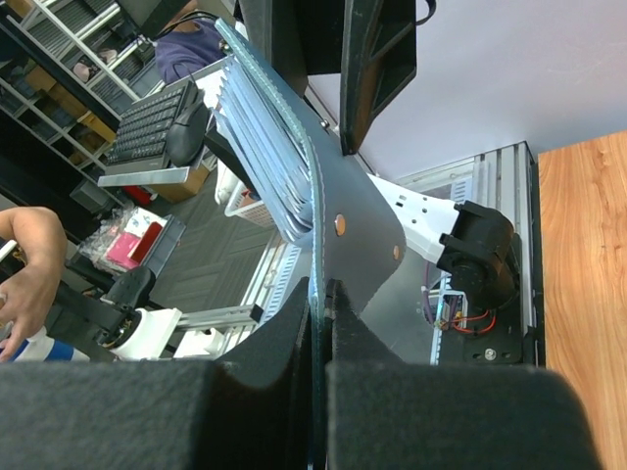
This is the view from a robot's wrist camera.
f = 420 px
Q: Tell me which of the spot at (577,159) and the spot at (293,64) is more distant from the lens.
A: Probably the spot at (577,159).
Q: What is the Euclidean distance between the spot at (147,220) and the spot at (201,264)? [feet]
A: Around 3.0 feet, point to point.
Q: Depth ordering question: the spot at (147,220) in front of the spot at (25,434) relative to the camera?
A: nope
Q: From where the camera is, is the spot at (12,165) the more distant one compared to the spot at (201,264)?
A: yep
